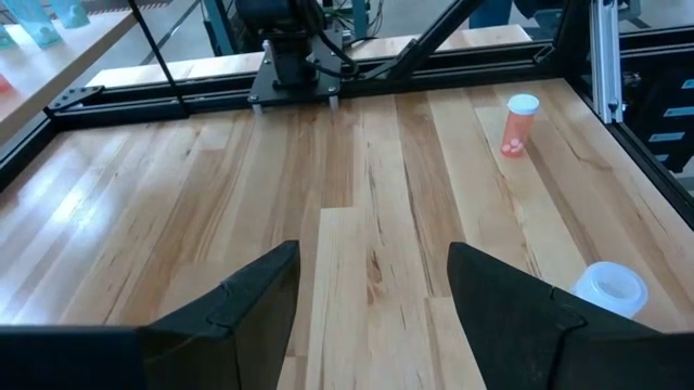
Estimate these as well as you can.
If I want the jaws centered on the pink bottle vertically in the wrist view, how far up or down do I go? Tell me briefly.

The pink bottle is 0.5cm up.

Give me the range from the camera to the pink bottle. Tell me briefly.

That's 35.6cm.

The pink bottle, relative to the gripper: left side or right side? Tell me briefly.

Right!

